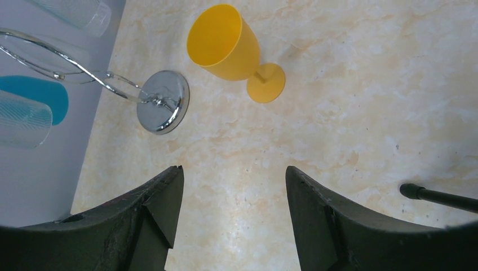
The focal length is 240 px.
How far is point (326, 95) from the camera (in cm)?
38.3
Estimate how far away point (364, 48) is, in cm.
36.8
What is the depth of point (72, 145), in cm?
70.7
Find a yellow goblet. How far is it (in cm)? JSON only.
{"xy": [223, 44], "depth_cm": 34.9}
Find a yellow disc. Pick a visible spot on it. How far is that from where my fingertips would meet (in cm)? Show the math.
Where the fingertips would meet: at (232, 170), depth ≈ 14.9 cm
Yellow disc: at (264, 90), depth ≈ 43.5 cm
Forward = object depth - fingertip depth = 43.5 - 14.9 = 28.6 cm
Right of the fingertips ≈ 4.9 cm
Down from the fingertips ≈ -10.4 cm
Distance = sqrt(forward^2 + right^2 + down^2) = sqrt(28.6^2 + 4.9^2 + (-10.4)^2) = 30.8 cm
